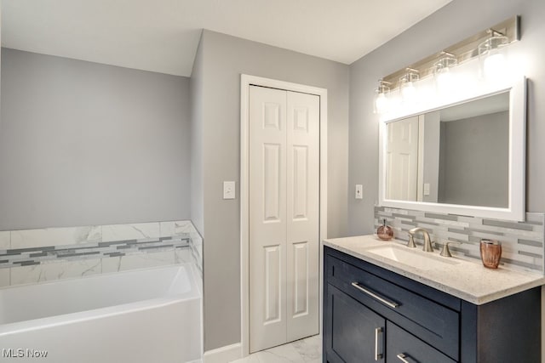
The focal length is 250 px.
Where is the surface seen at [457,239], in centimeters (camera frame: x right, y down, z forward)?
(105, 33, 141)

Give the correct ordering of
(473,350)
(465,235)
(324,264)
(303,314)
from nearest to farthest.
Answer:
(473,350) → (465,235) → (324,264) → (303,314)

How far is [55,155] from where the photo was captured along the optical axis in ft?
7.13

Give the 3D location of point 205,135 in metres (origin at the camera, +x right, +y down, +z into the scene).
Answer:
(-0.48, -0.33, 1.77)

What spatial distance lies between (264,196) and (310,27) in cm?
126

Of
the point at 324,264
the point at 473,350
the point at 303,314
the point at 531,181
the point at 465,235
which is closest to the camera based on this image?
the point at 473,350

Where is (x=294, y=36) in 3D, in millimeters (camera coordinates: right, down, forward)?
(161, -1072, 1843)

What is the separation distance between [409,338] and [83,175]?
106 inches

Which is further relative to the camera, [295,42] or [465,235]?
[295,42]

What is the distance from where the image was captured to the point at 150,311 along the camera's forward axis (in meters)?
1.68

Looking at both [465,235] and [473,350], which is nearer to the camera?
[473,350]

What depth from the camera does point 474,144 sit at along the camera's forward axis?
4.49 feet

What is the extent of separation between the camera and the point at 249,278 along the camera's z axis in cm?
190

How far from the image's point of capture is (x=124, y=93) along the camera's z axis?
2.39 metres

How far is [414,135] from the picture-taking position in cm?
170

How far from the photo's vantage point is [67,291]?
7.06 feet

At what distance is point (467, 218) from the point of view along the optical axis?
1370 mm

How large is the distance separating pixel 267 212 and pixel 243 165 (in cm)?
42

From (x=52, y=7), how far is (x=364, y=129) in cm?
230

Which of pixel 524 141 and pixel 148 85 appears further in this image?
pixel 148 85

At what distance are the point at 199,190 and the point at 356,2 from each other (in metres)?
1.62

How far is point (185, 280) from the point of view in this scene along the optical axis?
2.19 metres

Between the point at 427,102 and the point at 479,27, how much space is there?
43 centimetres
